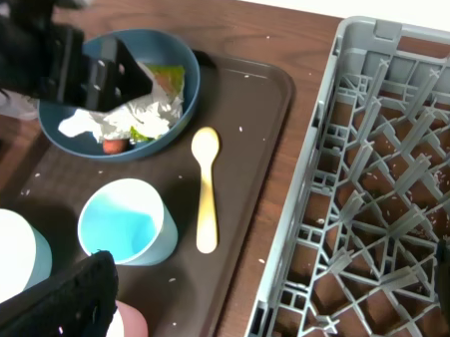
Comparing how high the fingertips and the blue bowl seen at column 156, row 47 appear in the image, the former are lower.
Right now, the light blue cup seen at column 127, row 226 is 275 mm from the gripper tips.
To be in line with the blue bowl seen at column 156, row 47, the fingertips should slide 160 mm to the left.
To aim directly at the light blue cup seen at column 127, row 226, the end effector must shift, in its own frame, down.
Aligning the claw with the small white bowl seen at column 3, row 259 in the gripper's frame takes 291 mm to the left and 174 mm down.
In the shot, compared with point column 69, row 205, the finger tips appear lower.
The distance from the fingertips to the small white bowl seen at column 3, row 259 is 392 mm.
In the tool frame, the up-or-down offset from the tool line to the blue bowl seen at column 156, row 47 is 26 mm up.
